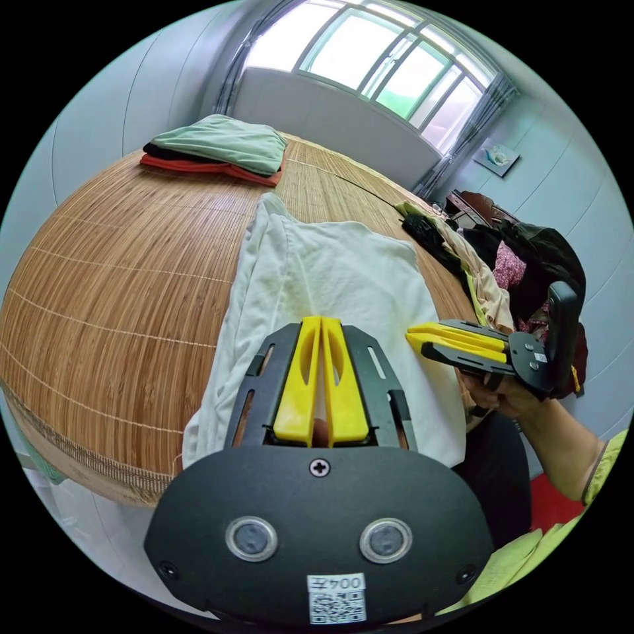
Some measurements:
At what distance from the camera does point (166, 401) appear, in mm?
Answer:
I'd say 94mm.
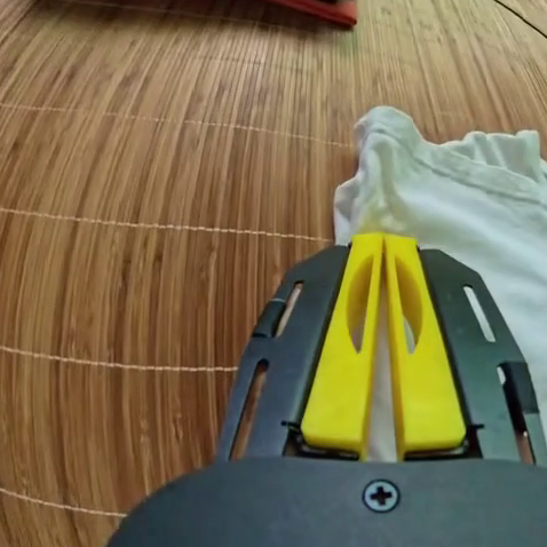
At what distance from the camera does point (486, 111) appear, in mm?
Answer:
I'd say 231mm.
